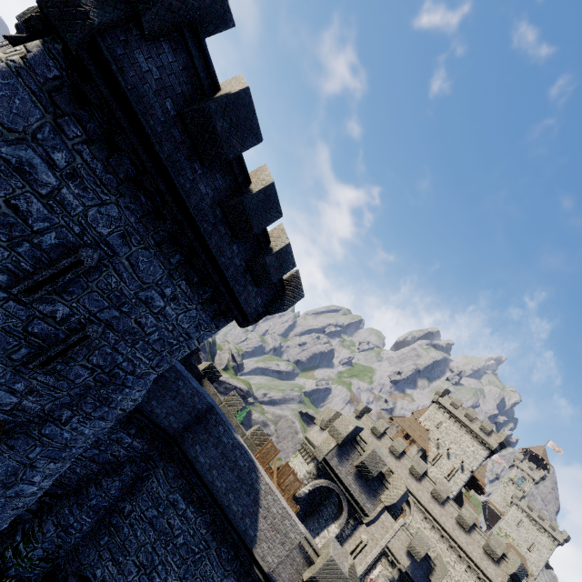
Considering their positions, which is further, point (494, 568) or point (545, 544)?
point (545, 544)

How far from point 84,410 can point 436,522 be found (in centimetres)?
3828

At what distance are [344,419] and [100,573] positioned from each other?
620 inches

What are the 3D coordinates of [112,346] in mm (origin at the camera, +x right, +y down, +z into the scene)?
(-6030, 1887, 9820)

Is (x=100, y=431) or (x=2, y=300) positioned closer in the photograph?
(x=2, y=300)

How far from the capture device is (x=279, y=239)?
1111 cm

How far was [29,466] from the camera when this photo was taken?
376 inches

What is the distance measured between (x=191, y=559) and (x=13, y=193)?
1816 centimetres

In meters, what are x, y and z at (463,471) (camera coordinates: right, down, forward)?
(26.19, 27.43, 44.22)

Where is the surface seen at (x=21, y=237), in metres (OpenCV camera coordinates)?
(-6.30, -1.24, 6.80)

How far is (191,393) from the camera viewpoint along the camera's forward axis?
610 inches

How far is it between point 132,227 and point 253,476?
14.5 m

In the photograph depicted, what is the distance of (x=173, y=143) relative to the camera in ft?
23.8

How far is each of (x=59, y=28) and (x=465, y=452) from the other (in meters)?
59.4

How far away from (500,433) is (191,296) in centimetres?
5568

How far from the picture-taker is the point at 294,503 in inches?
756

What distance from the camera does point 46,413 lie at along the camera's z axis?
9.64 metres

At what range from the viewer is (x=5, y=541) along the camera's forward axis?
13.1 metres

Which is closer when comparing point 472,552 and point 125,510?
point 125,510

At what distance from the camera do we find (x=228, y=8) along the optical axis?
6438mm

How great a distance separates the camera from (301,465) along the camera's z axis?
72.0 feet

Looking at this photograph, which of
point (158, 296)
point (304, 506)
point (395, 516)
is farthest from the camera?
point (395, 516)

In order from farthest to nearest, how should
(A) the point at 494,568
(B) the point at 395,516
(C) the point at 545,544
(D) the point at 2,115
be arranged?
(C) the point at 545,544
(B) the point at 395,516
(A) the point at 494,568
(D) the point at 2,115
